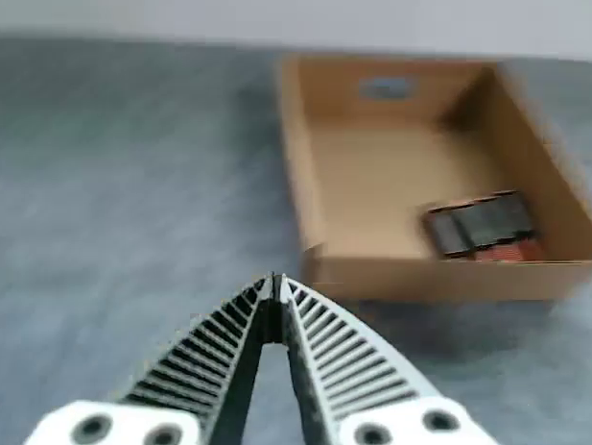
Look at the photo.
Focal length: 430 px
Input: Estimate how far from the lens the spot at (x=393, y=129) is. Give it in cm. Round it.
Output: 38 cm
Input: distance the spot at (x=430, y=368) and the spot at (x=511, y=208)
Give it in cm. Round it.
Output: 14 cm
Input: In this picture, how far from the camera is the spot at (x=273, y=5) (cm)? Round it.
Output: 42 cm
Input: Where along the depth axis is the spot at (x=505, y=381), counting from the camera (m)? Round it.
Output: 0.26 m
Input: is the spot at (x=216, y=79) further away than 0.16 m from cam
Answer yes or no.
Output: yes
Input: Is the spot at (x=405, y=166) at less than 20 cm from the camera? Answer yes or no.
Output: no
